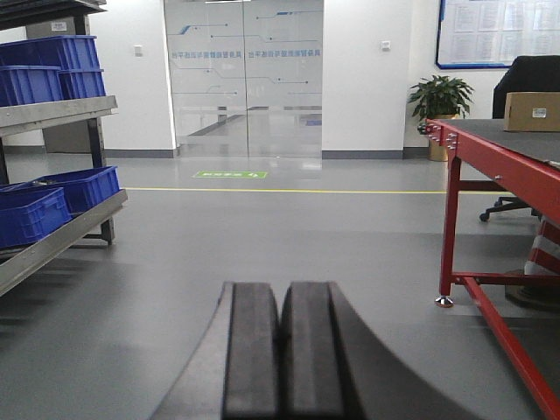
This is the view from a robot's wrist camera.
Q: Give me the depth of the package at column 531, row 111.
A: 177 centimeters
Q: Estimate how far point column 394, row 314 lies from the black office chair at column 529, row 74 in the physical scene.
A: 214 centimeters
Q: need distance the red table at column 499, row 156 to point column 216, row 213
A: 222 centimeters
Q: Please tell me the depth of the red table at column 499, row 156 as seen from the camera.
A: 138 centimeters
